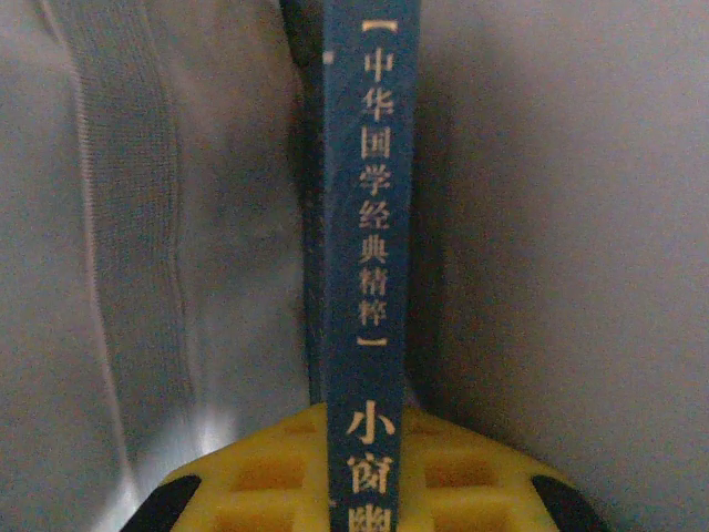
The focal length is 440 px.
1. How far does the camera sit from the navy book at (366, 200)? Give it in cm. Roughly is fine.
5cm
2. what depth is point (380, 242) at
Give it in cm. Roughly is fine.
5cm
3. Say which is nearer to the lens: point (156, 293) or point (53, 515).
point (53, 515)
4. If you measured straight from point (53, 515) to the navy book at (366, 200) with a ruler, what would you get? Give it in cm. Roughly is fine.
9cm
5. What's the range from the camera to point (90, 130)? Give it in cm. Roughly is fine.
9cm
